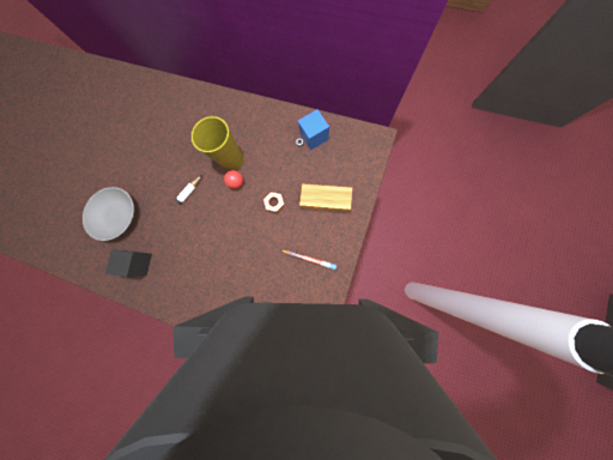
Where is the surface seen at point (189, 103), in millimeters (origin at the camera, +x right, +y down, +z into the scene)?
(-304, -329, 548)

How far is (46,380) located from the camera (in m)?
1.236

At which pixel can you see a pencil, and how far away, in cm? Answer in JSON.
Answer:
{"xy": [310, 259], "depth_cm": 44.9}

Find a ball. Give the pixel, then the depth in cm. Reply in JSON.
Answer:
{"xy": [234, 180], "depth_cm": 46.4}

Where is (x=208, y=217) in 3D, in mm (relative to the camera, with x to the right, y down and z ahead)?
(-229, -30, 494)

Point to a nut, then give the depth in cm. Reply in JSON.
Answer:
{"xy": [272, 198], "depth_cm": 47.7}

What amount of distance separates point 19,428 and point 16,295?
0.760 metres

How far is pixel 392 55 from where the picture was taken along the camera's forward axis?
58.4 cm

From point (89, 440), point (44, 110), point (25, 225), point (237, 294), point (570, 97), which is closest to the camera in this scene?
point (237, 294)

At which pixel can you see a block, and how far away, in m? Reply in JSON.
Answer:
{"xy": [326, 198], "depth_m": 0.447}

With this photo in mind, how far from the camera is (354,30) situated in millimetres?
554

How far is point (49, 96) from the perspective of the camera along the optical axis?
589 mm

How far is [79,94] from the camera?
0.582 metres

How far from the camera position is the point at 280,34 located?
629 millimetres

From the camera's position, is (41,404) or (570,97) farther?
(41,404)

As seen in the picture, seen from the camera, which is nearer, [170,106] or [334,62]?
[170,106]

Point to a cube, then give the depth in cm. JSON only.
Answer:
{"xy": [128, 262], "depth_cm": 43.9}

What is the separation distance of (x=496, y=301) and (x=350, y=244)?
0.475m

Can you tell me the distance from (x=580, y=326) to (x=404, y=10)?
2.415 feet

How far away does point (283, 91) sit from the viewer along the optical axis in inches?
33.68

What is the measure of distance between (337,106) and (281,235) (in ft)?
2.112

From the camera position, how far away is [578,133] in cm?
120.8

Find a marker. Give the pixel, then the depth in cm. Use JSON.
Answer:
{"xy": [187, 191], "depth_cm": 49.3}
